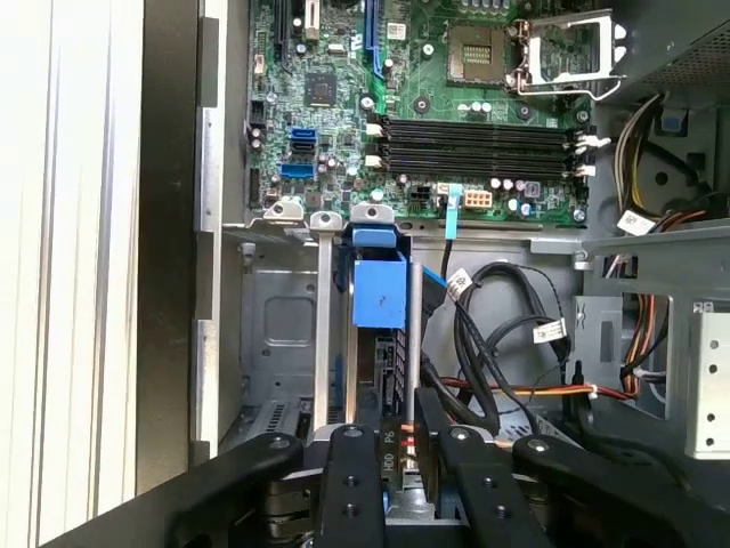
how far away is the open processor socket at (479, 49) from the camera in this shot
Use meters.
0.326 meters
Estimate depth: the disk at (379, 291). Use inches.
7.1 inches
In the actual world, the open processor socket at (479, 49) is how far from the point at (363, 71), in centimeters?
8.7 centimeters
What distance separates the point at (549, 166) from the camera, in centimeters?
32.7 centimeters
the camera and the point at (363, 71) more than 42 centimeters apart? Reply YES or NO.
NO
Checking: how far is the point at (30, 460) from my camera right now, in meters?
0.328 meters
